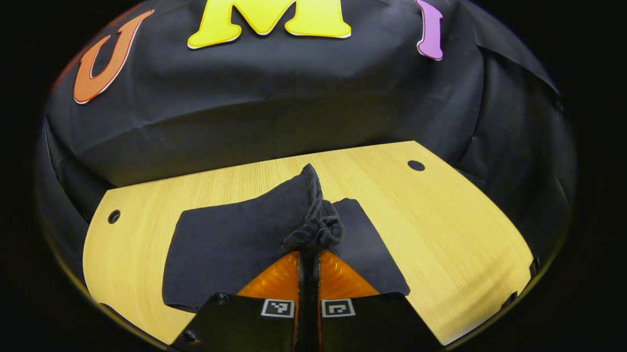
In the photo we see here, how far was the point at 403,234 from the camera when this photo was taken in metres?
0.275

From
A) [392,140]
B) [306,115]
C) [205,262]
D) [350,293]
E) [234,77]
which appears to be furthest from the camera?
[392,140]

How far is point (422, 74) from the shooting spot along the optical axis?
1.319 feet

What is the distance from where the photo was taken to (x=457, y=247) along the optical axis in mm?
235

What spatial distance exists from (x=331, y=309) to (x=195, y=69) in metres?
0.455

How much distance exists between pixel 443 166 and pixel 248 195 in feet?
1.779

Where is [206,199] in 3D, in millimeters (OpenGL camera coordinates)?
(-231, -57, -345)

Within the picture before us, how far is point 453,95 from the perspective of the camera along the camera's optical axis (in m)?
0.449

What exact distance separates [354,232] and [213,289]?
220 mm

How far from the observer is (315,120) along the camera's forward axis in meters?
0.421

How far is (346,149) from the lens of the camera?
50.3cm

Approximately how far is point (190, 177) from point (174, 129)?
151mm

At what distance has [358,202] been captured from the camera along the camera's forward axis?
311mm

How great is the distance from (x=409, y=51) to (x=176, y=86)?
1.980 ft

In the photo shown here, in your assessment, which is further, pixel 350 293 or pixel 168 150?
pixel 168 150

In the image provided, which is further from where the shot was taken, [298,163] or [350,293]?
[298,163]

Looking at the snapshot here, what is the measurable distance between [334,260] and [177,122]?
16.96 inches

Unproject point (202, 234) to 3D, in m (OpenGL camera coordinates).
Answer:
(-0.171, -0.103, -0.232)

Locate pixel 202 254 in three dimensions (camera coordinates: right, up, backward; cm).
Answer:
(-15.6, -12.6, -19.9)

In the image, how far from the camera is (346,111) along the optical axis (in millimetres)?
428

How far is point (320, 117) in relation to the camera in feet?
1.371

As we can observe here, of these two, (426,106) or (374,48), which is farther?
(426,106)

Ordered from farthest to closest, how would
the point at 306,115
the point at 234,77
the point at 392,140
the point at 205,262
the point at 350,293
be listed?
the point at 392,140, the point at 306,115, the point at 234,77, the point at 205,262, the point at 350,293
